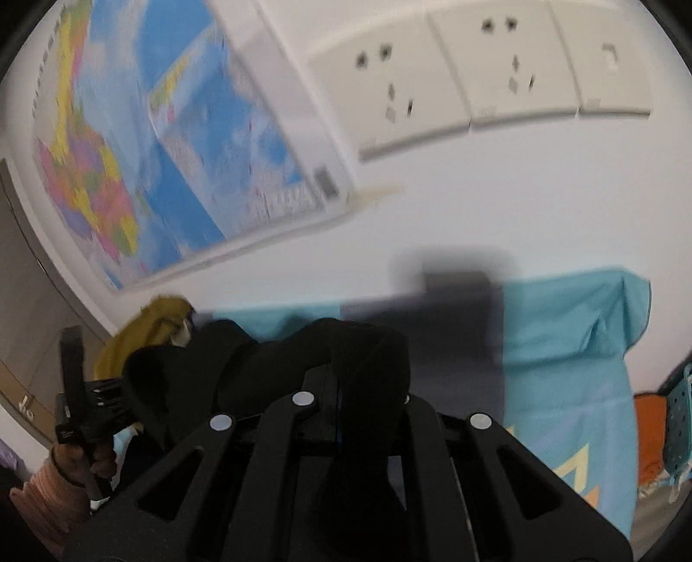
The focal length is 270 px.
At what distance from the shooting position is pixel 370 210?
0.250 m

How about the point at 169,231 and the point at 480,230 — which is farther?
the point at 169,231

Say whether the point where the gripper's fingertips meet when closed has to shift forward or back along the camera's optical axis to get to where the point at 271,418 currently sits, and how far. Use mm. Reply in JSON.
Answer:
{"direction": "back", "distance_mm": 58}

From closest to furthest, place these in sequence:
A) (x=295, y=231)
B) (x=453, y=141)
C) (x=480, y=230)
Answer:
1. (x=453, y=141)
2. (x=480, y=230)
3. (x=295, y=231)

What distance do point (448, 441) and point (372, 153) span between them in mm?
212

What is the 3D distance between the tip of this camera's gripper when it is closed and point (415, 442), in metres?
0.069

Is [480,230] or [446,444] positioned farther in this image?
[480,230]

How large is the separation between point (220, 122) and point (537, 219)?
320 millimetres

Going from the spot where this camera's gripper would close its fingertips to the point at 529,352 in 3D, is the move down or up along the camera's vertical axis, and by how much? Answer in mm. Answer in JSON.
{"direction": "down", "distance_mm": 29}

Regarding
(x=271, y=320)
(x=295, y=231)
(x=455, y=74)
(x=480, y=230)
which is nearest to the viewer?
(x=455, y=74)

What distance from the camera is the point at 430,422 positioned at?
71 millimetres

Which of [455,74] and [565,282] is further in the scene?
[565,282]

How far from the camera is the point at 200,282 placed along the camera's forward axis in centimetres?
41.6

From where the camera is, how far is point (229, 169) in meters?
0.247

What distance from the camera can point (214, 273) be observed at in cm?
38.8

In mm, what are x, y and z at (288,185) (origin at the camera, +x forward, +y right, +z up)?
(250, -59, 94)

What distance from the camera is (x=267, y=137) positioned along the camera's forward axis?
21.6cm

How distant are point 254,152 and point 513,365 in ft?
1.026

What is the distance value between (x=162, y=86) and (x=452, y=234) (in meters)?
0.352

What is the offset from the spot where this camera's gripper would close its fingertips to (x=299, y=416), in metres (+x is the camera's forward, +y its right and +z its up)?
(-0.054, -0.016, -0.005)

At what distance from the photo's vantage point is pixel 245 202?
0.274m

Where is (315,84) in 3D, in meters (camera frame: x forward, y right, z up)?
(0.175, -0.027, 0.159)

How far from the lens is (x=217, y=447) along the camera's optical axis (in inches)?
2.22

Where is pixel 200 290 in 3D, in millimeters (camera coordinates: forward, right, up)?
(433, -266, -15)

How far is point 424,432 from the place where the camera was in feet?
0.219

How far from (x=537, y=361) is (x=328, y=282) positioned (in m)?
0.254

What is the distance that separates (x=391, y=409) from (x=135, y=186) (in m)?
0.441
